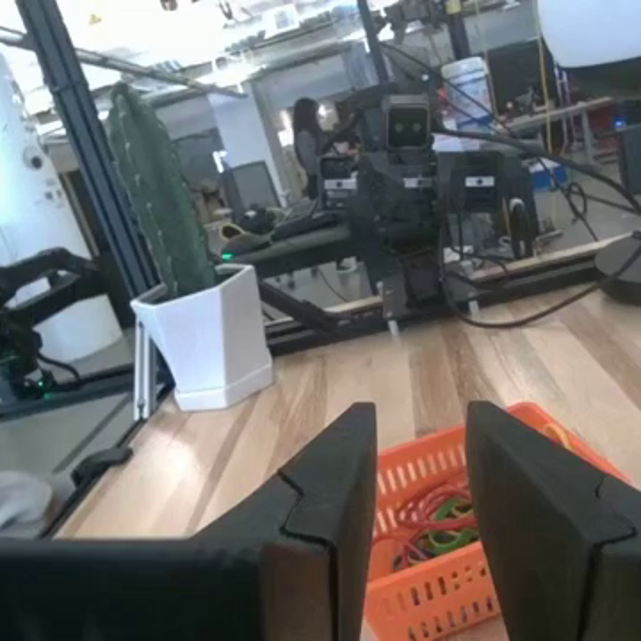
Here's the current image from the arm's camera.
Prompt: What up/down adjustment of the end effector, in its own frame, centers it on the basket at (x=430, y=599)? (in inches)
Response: Down 6.3 inches

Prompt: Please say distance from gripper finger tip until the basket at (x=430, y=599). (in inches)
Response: About 7.8 inches

